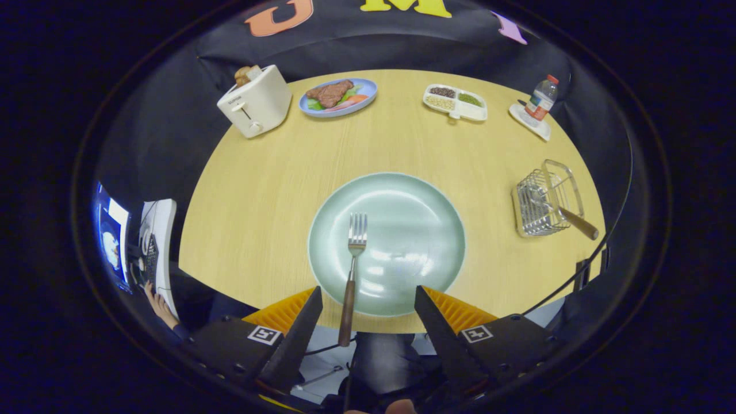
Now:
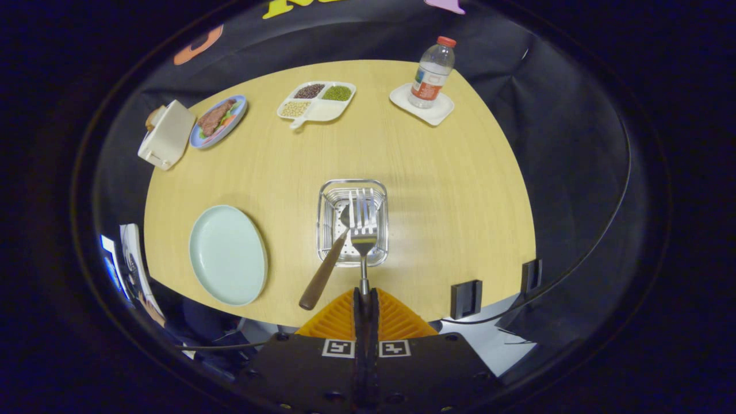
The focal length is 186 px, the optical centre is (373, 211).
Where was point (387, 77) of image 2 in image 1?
[494, 95]
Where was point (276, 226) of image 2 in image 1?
[460, 206]
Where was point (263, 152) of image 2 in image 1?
[420, 133]
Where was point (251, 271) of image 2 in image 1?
[430, 258]
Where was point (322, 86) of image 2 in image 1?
[452, 90]
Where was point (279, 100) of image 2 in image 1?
[410, 93]
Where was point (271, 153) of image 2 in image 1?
[432, 136]
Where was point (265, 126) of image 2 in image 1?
[410, 111]
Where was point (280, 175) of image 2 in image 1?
[452, 157]
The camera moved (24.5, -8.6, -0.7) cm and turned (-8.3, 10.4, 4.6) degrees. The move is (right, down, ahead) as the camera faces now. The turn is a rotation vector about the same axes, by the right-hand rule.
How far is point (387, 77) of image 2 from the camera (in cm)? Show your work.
Same point in image 1: (494, 95)
Lens distortion: too large to triangulate
Estimated depth ≈ 36.8 cm
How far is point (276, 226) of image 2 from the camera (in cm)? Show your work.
Same point in image 1: (460, 206)
Lens distortion: too large to triangulate
Estimated depth ≈ 28.4 cm
